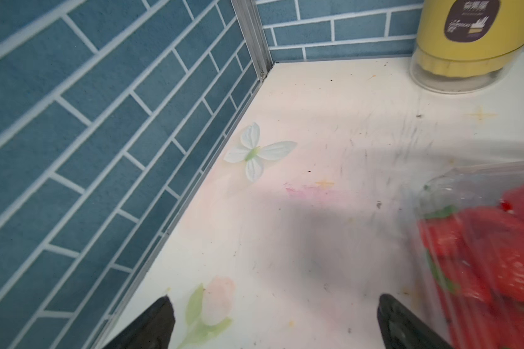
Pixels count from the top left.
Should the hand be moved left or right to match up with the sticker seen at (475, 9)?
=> right
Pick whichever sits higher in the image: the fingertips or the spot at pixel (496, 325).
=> the fingertips
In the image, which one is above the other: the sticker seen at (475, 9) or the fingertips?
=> the sticker seen at (475, 9)
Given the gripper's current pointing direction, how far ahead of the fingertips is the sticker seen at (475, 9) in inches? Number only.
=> 7.4
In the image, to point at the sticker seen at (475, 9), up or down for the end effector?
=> up
